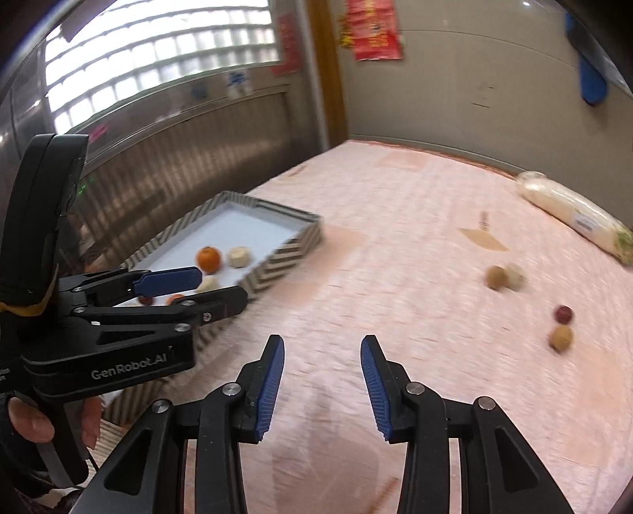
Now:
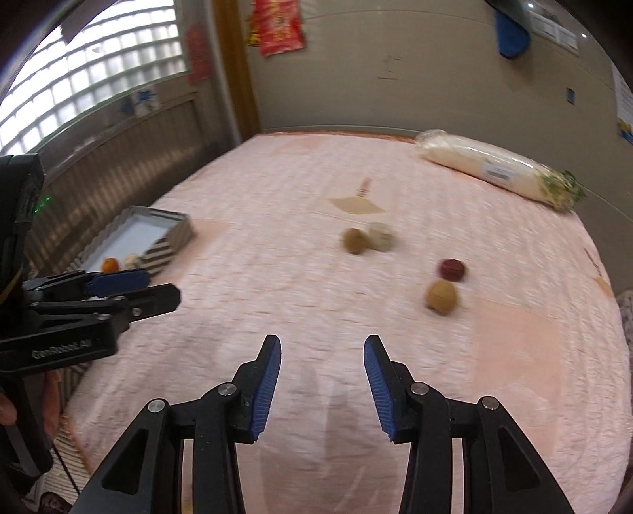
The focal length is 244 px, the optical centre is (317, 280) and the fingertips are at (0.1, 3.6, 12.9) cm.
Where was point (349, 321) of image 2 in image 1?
[502, 354]
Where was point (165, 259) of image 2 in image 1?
[291, 262]
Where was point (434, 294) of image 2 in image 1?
[561, 336]
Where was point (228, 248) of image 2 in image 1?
[372, 263]
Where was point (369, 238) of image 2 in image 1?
[509, 277]
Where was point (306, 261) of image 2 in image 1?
[457, 291]
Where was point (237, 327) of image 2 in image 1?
[404, 353]
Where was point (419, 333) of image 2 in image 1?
[546, 367]
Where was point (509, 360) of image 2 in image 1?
[594, 394]
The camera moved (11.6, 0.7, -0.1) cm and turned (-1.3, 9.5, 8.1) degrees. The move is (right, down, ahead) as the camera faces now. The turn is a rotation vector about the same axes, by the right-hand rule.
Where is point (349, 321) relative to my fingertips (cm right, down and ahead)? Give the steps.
Match in image 1: (502, 354)
Lens distortion: too large to triangulate
Estimated depth ~ 19.1 cm
Right of the camera = (x - centre x) * depth / focal length = (349 - 317) * 19.1 / 244 = 2.5 cm
Down from the camera = (y - centre y) * depth / focal length = (321 - 280) * 19.1 / 244 = 3.2 cm
From the fingertips = (right, down, depth) - fingertips = (2.5, 3.2, 19.1) - (0.1, 3.6, 12.9) = (2.4, -0.4, 6.2) cm
Between the fingers? no
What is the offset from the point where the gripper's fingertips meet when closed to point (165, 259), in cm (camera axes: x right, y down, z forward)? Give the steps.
Match in image 1: (291, 262)
Lens distortion: too large to triangulate
Estimated depth ~ 26.3 cm
Right of the camera ~ -19.1 cm
Down from the camera ~ -2.7 cm
From the fingertips = (right, down, depth) - fingertips = (-19.1, -2.7, 26.3) - (0.1, 3.6, 12.9) = (-19.2, -6.3, 13.4) cm
Between the fingers? no
